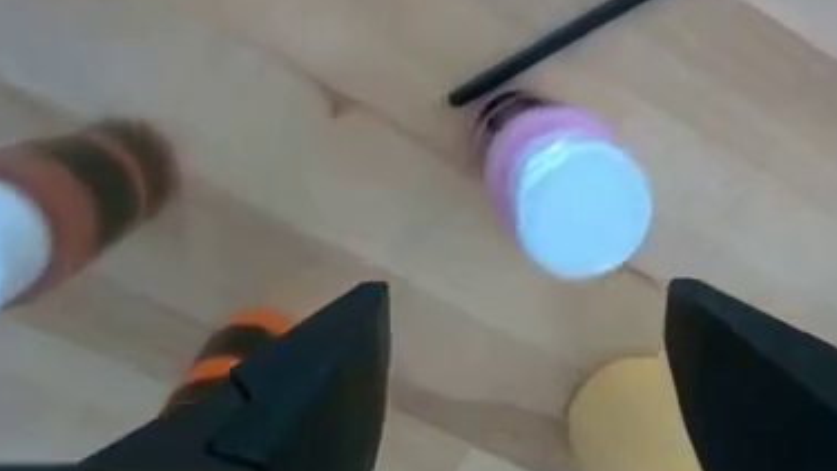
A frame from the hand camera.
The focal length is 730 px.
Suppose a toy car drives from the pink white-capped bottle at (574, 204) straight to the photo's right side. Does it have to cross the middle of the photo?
no
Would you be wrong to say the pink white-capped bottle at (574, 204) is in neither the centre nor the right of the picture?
yes
